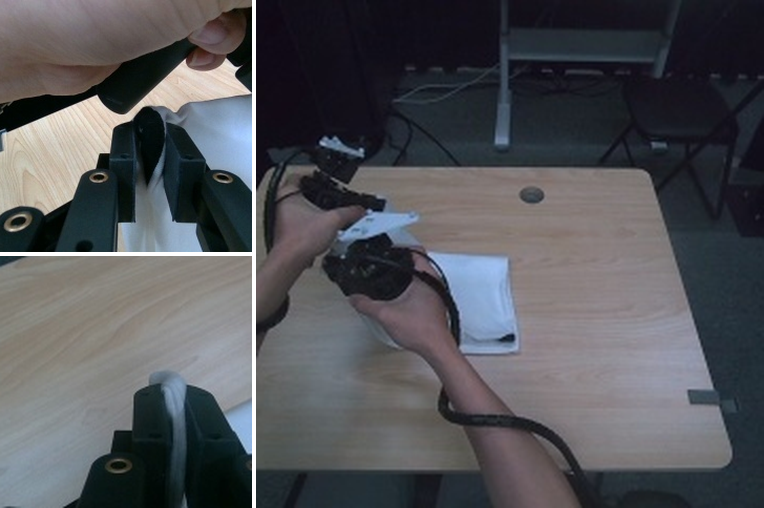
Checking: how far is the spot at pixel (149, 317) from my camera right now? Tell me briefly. Roughly 0.306 m from the viewpoint.
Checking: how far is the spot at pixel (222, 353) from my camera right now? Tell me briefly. Roughly 0.287 m from the viewpoint.
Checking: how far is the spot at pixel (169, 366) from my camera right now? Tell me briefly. Roughly 0.282 m from the viewpoint.
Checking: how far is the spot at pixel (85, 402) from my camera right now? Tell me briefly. Roughly 0.267 m from the viewpoint.
